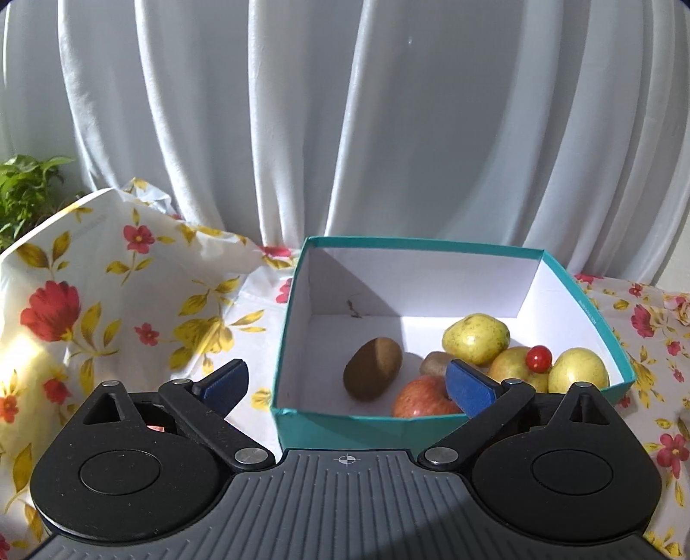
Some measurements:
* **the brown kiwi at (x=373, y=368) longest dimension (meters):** 0.068
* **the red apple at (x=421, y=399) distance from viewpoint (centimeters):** 23.4
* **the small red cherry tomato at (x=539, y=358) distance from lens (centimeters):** 24.5
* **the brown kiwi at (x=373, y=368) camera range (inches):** 11.2
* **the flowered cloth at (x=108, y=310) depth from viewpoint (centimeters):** 29.4
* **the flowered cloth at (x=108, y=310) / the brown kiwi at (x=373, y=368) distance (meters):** 0.298
